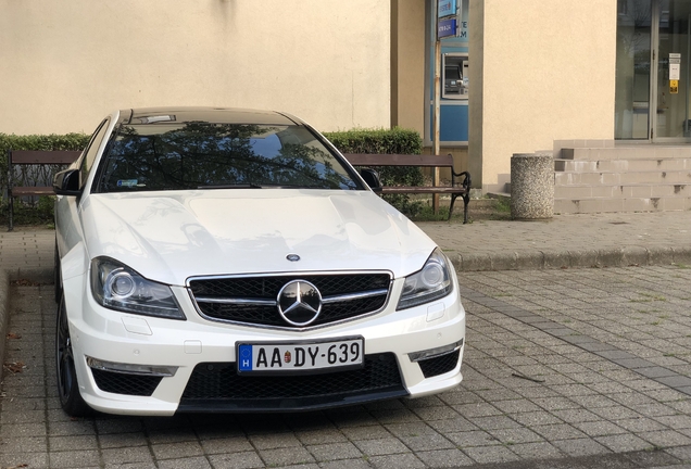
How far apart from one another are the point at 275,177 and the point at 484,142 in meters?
9.48

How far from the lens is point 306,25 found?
1319 centimetres

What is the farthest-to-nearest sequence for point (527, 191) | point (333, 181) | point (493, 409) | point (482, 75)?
point (482, 75) > point (527, 191) > point (333, 181) > point (493, 409)

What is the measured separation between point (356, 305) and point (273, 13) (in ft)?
31.4

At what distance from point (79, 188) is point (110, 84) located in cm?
734

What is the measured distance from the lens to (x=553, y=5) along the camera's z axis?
14.8 m

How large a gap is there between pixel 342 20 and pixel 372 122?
150cm

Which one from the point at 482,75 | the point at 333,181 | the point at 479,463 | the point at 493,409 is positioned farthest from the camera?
the point at 482,75

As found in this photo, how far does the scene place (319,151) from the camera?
6059 mm

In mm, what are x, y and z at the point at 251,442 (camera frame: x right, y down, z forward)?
(-426, 943, 4223)

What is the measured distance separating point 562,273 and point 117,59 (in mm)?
6848

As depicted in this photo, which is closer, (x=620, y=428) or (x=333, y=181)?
(x=620, y=428)

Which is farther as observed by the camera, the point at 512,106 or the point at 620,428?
the point at 512,106

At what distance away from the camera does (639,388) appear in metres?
5.13

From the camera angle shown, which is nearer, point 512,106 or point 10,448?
point 10,448

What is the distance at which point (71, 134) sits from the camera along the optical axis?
462 inches

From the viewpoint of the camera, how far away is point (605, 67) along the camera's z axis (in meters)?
15.0

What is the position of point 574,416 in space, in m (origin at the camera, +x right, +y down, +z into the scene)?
(1.14, 0.90, 4.62)

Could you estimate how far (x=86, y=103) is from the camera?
12.5 m

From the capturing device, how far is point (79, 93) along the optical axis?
1251cm

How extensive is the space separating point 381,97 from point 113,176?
8.28 meters

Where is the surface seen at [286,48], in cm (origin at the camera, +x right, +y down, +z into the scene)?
(-84, -263, 1317)

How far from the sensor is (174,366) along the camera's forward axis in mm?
4016
